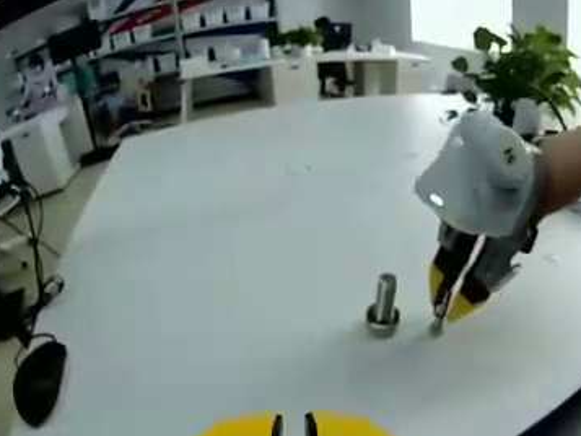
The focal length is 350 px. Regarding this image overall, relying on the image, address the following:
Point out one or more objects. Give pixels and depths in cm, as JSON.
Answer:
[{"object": "short metal threaded stud", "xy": [383, 300], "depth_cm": 31.4}, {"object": "white table", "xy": [233, 238], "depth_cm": 50.6}, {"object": "potted plant", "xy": [526, 67], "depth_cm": 73.1}, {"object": "black mouse", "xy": [39, 378], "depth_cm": 27.3}]

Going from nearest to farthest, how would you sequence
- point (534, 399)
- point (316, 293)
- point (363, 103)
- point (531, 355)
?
point (534, 399) < point (531, 355) < point (316, 293) < point (363, 103)

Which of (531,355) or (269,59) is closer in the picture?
(531,355)

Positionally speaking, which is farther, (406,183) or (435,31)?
(435,31)

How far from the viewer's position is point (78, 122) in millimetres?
3368

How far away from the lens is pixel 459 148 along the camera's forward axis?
18.9 cm

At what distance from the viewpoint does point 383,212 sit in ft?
1.751

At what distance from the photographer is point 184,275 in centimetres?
44.1

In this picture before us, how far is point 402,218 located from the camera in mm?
515

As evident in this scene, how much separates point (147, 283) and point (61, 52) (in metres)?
4.041

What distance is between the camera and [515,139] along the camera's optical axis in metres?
0.161

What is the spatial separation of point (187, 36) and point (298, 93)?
292.9 centimetres

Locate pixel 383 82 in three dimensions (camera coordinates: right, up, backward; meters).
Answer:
(1.011, 1.515, -3.512)

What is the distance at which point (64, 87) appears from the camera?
3.406 metres

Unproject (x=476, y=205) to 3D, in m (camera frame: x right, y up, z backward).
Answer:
(0.112, 0.010, -0.189)

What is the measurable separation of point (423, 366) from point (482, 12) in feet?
11.921

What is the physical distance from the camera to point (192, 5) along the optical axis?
4575 millimetres

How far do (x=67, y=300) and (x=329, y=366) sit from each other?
0.381 metres
